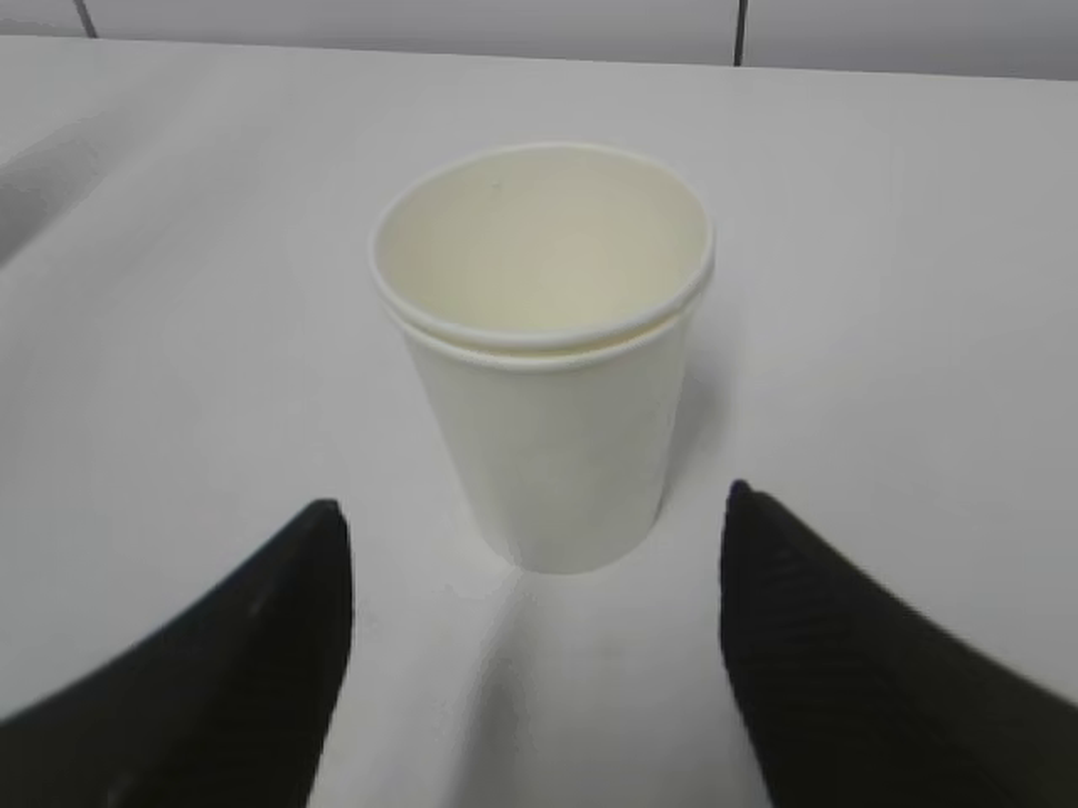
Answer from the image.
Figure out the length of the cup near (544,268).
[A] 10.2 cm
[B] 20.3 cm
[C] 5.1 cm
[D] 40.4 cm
[A]
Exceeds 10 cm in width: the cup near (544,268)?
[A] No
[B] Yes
[A]
